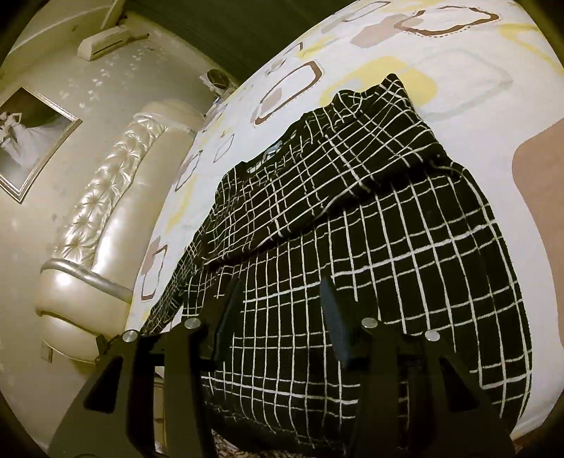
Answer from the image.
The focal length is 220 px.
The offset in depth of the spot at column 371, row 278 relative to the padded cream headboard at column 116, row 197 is -809 millimeters.
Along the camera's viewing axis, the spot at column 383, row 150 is 181 millimeters out.
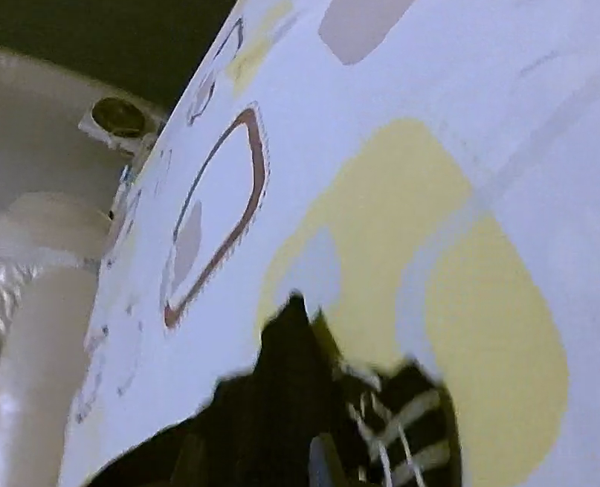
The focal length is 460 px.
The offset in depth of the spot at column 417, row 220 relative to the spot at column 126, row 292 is -691 millimeters.
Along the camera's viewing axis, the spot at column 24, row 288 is 1371 millimeters out.
